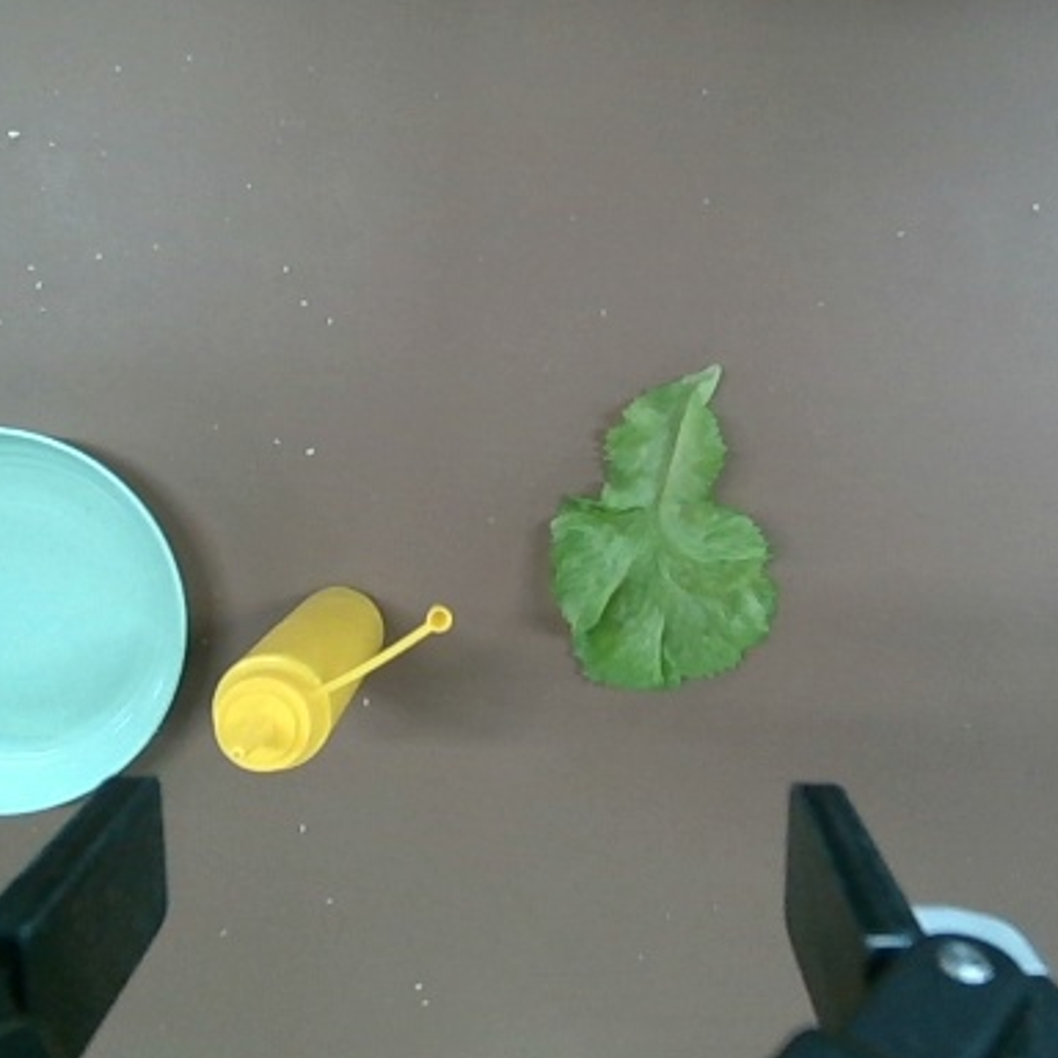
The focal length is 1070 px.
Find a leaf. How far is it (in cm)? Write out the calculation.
Position in the image: (662, 568)
Edge pixels: (621, 420), (690, 675)
Size in pixels = √((690 - 621)² + (675 - 420)²) = 264 px
True size ≈ 13.6 cm
Distance = focal length × true size / size in pixels = 1070 × 13.6 / 264 = 55.1 cm
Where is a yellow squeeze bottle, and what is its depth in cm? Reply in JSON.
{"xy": [282, 698], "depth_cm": 40.5}
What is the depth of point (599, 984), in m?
0.566
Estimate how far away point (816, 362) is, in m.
0.547
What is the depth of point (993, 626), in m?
0.553
